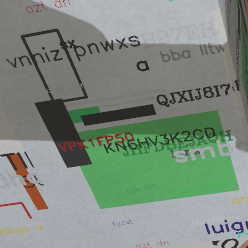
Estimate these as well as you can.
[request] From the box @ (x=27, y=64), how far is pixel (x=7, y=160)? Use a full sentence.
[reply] The straight-line distance between the box @ (x=27, y=64) and pixel (x=7, y=160) is 0.024 m.
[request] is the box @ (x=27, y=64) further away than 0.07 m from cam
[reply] Yes.
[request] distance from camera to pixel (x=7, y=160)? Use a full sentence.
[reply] The estimated depth of pixel (x=7, y=160) from the camera is 0.121 m.
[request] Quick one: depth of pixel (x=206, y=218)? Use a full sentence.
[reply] Pixel (x=206, y=218) is at a depth of 0.124 m.
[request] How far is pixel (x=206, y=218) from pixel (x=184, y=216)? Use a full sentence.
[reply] The Euclidean distance from pixel (x=206, y=218) to pixel (x=184, y=216) measures 0.005 m.
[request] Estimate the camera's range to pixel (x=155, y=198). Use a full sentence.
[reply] Seen from the camera, pixel (x=155, y=198) lies at a depth of 0.123 m.
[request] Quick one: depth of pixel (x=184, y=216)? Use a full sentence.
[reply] The distance from the camera to pixel (x=184, y=216) is 0.125 m.
